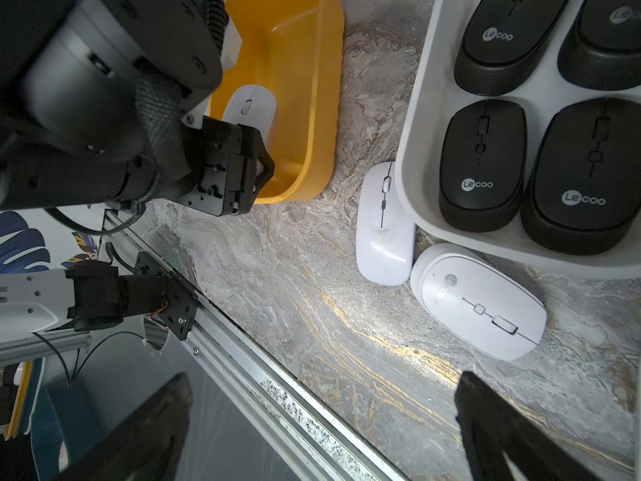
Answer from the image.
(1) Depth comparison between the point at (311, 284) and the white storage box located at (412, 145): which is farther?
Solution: point at (311, 284)
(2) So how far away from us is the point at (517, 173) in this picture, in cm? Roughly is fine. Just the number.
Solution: 19
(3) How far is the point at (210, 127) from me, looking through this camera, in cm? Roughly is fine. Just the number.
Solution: 20
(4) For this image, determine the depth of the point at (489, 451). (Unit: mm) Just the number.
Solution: 77
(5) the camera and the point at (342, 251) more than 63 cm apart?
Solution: No
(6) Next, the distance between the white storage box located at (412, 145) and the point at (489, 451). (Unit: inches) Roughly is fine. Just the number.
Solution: 7
